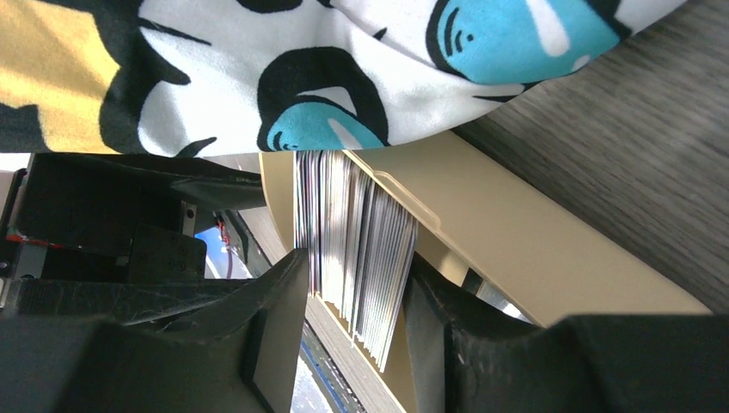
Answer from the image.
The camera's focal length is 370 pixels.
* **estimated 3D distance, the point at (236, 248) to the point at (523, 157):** 47.8 cm.
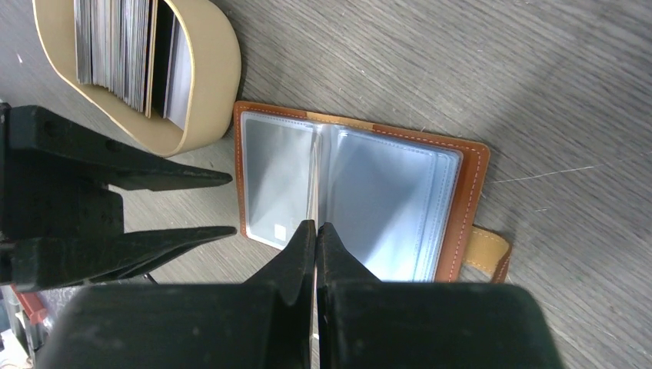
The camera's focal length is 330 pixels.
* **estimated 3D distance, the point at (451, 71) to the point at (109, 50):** 23.7 cm.
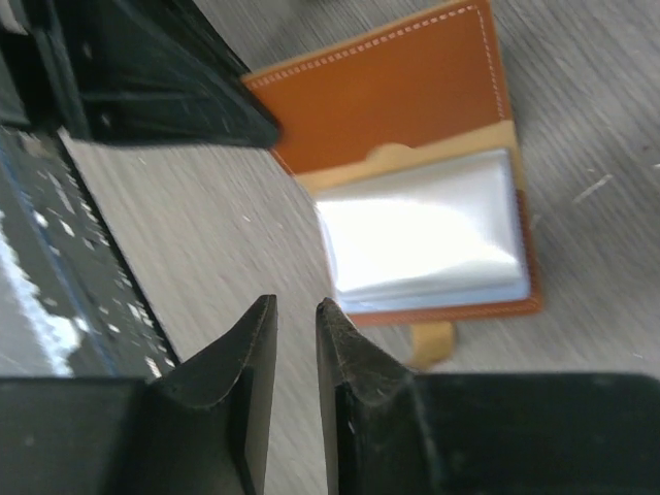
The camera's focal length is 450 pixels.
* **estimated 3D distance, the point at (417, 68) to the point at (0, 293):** 41.2 cm.
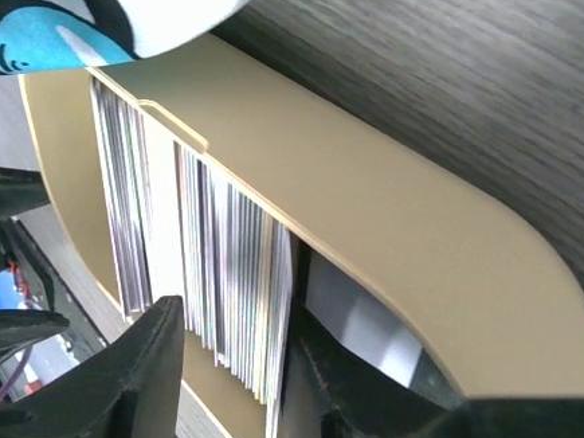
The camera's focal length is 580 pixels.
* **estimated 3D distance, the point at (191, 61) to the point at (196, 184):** 3.1 cm.
